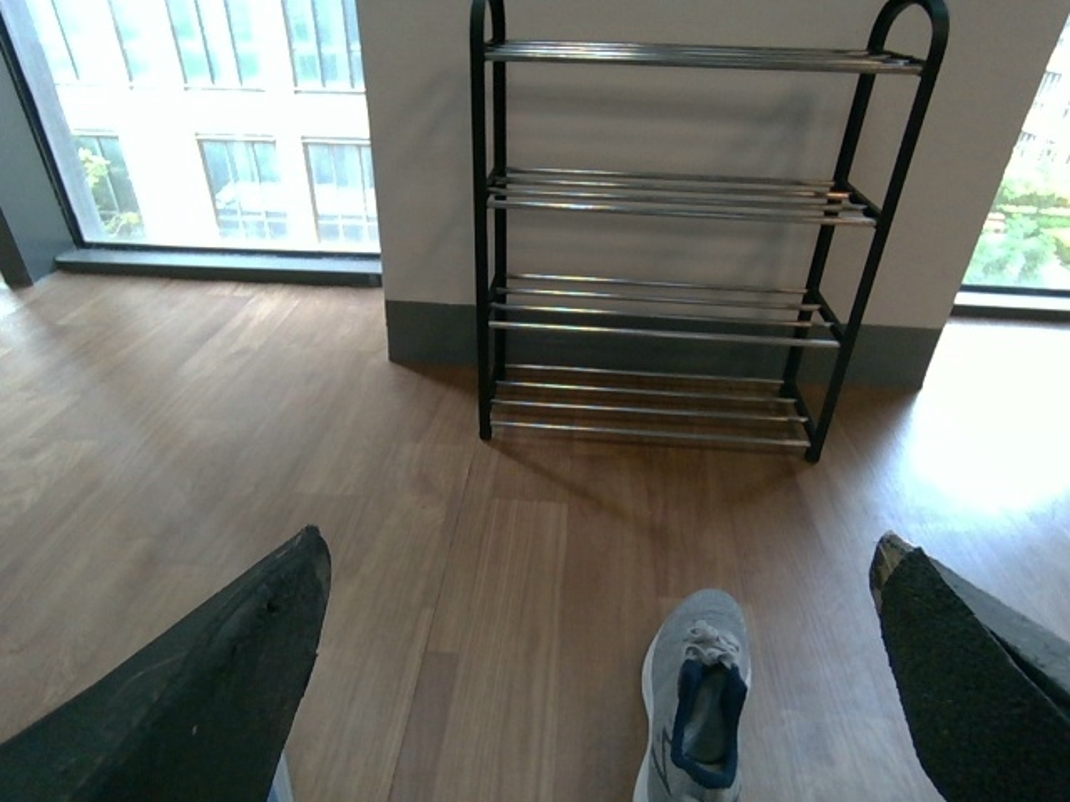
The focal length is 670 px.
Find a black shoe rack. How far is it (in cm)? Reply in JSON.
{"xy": [763, 413], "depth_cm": 107.0}
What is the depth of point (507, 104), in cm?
100.6
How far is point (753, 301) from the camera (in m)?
1.158
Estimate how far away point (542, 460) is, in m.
0.940
